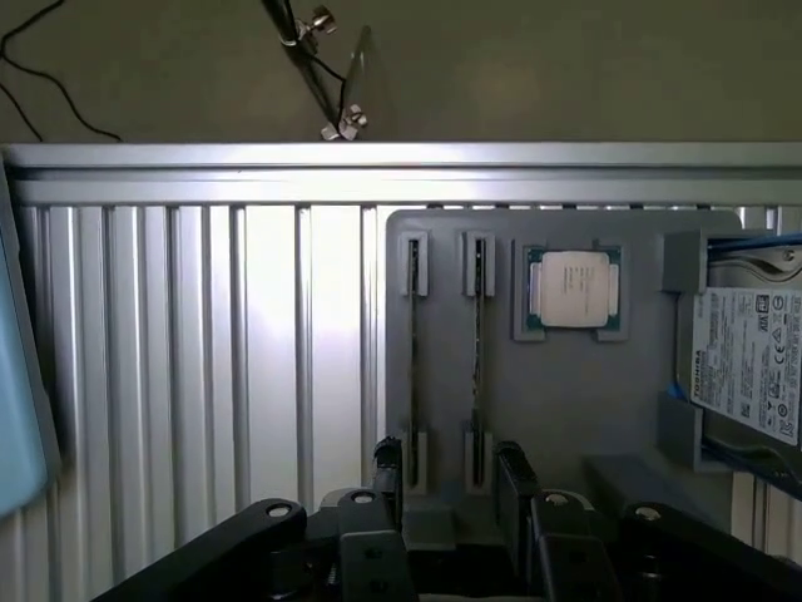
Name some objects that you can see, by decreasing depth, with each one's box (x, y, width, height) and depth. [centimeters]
gray plastic tray: [386, 209, 355, 290], 28.8 cm
computer processor chip: [528, 250, 92, 79], 27.2 cm
silver hard drive: [677, 237, 125, 260], 22.4 cm

